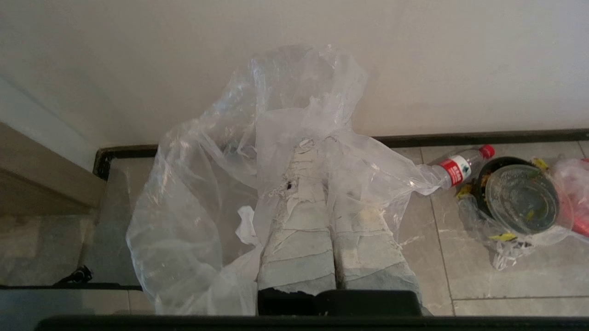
As far as I can tell, the plastic bottle at (455,169) is 66.4 cm from the camera.
As far as I can tell, the spot at pixel (171,17) is 40.6 cm from the camera.
As far as I can tell, the black bowl at (518,197) is 63.6 cm from the camera.
As far as I can tell, the spot at pixel (476,42) is 46.6 cm from the camera.
As far as I can tell, the spot at pixel (121,136) is 69.8 cm from the camera.
As far as I can tell, the spot at pixel (158,83) is 52.8 cm from the camera.
The spot at pixel (496,138) sits 74.6 cm from the camera.
The distance between the lens and the spot at pixel (48,173) is 57.5 cm.
